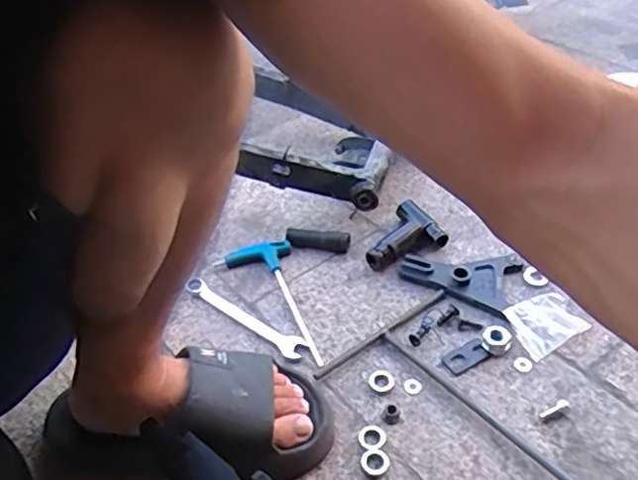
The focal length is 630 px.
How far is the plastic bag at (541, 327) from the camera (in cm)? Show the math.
Edges: (515, 335), (567, 301)
Physical size ≈ 6.5 cm
Apparent size = √((567 − 515)² + (335 − 301)²) = 62 px
Distance = focal length × physical size / apparent size = 630 × 6.5 / 62 = 66.0 cm
